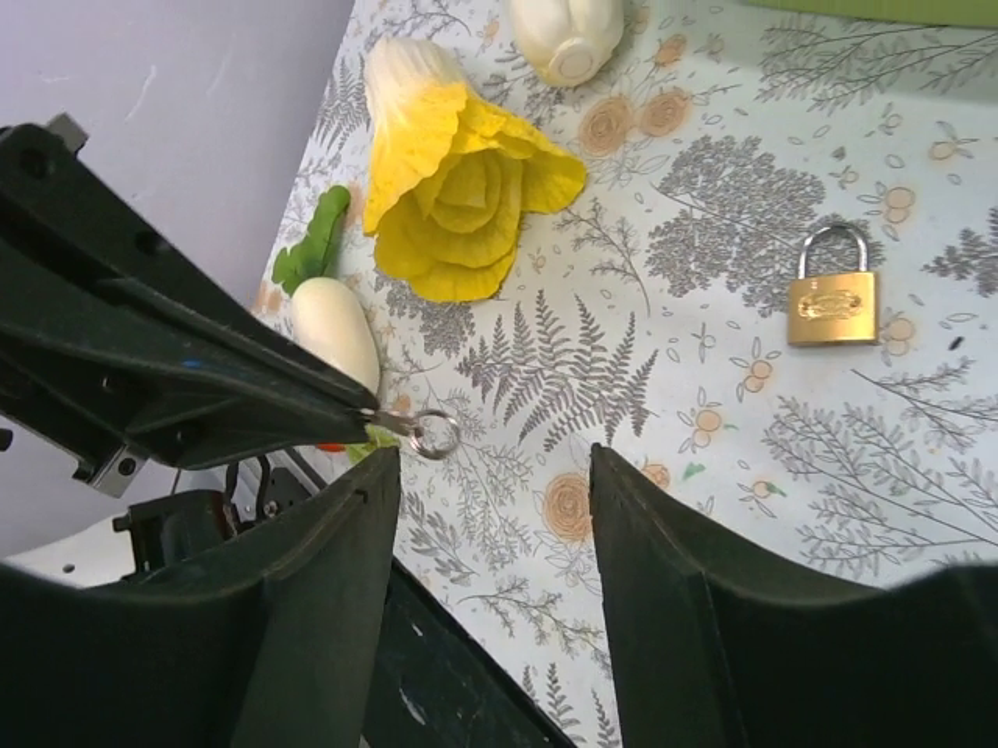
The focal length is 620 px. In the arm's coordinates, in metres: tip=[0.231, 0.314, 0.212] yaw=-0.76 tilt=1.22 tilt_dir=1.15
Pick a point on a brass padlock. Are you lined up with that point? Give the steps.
Brass padlock: at (833, 310)
Where the gripper would land if lowered straight down: (773, 487)
Offset right in the image: about 0.037 m
Offset up in the image: about 0.077 m
Image right, in the arm's axes = (cos(yaw), sin(yaw)) = (cos(-0.76), sin(-0.76)) = (0.725, -0.689)
Image up, in the arm's axes = (-sin(yaw), cos(yaw)) = (0.689, 0.725)
Move = offset right * image right + offset up * image up = 0.037 * (0.725, -0.689) + 0.077 * (0.689, 0.725) = (0.080, 0.030) m
Goal = tip + move = (0.231, 0.314) + (0.080, 0.030) = (0.311, 0.344) m
Distance to move = sqrt(0.080^2 + 0.030^2) = 0.085 m
Lined up (within 0.02 m)? 0.085 >= 0.02, so no
